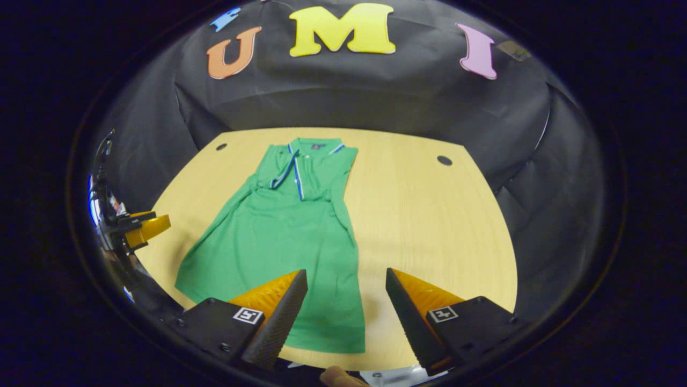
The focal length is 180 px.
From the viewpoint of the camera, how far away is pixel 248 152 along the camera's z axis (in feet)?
1.65

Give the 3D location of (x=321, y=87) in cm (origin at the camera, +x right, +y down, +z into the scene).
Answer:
(-8.0, -43.7, 47.8)

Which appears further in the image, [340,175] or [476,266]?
[340,175]

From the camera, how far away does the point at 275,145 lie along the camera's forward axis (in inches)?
21.11

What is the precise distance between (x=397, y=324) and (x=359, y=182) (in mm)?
342

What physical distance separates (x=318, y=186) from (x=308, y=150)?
7.74 inches

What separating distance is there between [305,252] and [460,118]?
694 mm

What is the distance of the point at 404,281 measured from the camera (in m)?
0.11

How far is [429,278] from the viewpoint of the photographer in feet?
0.79

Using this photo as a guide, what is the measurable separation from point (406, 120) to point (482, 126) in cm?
33.2

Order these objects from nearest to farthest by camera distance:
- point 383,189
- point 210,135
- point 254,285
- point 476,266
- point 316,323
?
point 316,323
point 254,285
point 476,266
point 383,189
point 210,135

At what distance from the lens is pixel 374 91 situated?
0.47 metres

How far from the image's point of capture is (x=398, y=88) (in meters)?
0.44

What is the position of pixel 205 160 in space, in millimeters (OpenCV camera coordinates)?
(-525, -165, 480)

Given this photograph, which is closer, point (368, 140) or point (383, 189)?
point (383, 189)

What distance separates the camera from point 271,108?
0.56 m

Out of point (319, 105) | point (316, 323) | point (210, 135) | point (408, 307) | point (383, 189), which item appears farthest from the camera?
point (210, 135)

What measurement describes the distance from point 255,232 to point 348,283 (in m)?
0.20

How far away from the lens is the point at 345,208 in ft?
1.12

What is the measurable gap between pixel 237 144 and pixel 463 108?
34.32 inches

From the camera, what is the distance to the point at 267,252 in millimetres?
266

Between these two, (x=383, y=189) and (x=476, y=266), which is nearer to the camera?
(x=476, y=266)

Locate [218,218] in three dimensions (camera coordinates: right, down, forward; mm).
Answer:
(-277, 48, 303)
